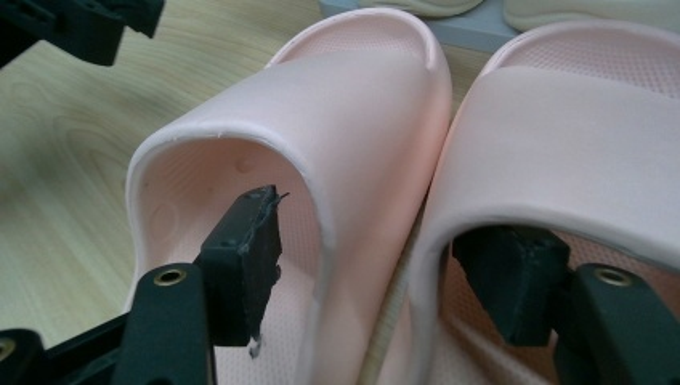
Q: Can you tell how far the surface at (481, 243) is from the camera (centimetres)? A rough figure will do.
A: 8 centimetres.
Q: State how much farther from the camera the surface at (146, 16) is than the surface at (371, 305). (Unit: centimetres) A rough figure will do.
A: 7 centimetres.
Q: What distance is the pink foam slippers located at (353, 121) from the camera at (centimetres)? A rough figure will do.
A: 11 centimetres.
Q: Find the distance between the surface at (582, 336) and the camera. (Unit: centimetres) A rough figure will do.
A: 6 centimetres.
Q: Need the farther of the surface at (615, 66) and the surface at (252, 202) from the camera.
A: The surface at (615, 66).
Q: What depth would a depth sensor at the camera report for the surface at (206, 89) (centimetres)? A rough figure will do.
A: 24 centimetres.
